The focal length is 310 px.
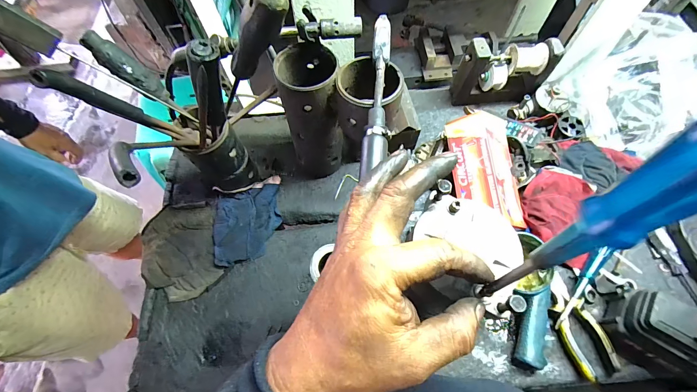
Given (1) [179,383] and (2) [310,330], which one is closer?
(2) [310,330]

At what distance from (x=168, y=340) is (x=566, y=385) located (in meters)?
0.604

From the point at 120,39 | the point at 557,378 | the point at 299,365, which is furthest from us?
the point at 120,39

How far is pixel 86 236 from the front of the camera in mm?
716

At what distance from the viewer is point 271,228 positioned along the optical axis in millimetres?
561

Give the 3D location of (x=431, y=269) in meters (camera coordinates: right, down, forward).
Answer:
(0.047, 0.041, 0.174)

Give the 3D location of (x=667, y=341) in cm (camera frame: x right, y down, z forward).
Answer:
(40.8, 18.6, 39.5)

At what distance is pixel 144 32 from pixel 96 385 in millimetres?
1681

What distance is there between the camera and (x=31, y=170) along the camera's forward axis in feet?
1.757

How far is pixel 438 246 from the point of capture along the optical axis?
18.1 cm

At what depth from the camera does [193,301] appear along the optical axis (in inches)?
20.23

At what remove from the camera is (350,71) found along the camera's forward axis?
16.83 inches

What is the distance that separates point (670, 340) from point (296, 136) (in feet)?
1.913

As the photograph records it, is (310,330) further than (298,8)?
No

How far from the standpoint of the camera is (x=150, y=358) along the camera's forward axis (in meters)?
0.471

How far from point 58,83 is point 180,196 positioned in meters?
0.333

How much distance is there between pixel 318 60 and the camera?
17.87 inches

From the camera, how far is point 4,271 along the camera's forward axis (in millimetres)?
525

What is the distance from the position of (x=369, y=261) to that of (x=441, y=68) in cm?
86.5

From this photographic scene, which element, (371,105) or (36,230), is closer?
(371,105)

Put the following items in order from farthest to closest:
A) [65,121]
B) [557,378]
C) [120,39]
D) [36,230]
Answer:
[65,121], [120,39], [36,230], [557,378]

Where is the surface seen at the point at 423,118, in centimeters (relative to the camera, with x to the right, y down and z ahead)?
(16.0, -16.6, 65.9)

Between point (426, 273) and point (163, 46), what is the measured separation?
2.058 meters
